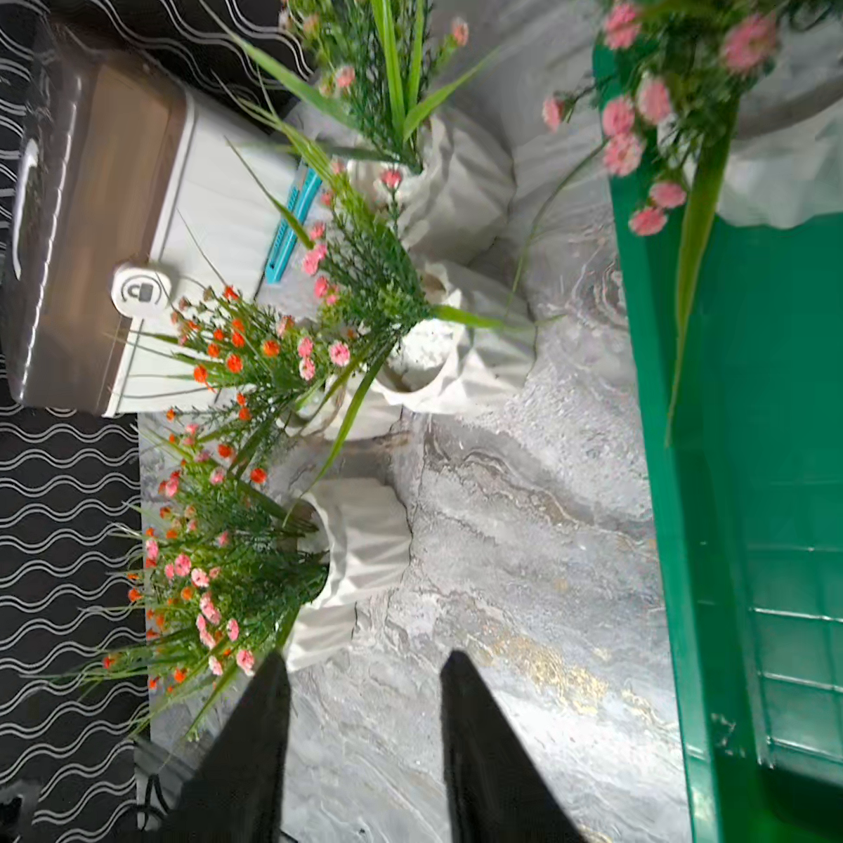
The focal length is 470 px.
1. If the camera were centred on the potted gypsophila at pixel x=371, y=45 and should pan to centre the pink blossom at pixel x=750, y=42, which pan direction would be an error, right or left?
left
2. If the camera fired its flash, would the pink blossom at pixel x=750, y=42 catch more of that light than the potted gypsophila at pixel x=371, y=45?
yes
3. Which gripper side, left or right, should face away from the pink blossom at pixel x=750, y=42 for a sideways push, as the camera sees it?
left
